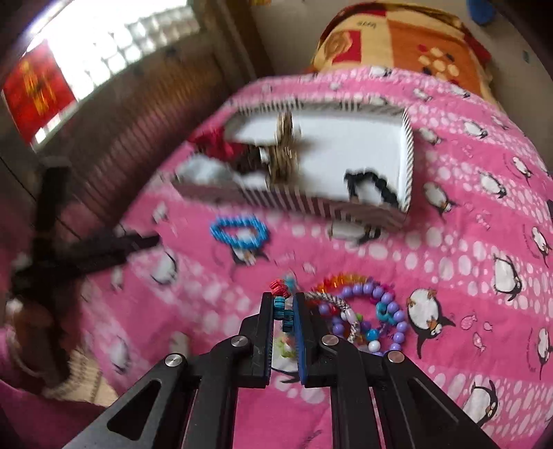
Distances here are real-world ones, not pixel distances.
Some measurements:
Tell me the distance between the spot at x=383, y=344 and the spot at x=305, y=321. 9.9 centimetres
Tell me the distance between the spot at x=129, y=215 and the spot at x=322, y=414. 45.4 centimetres
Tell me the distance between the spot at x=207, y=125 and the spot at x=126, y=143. 22.7 centimetres
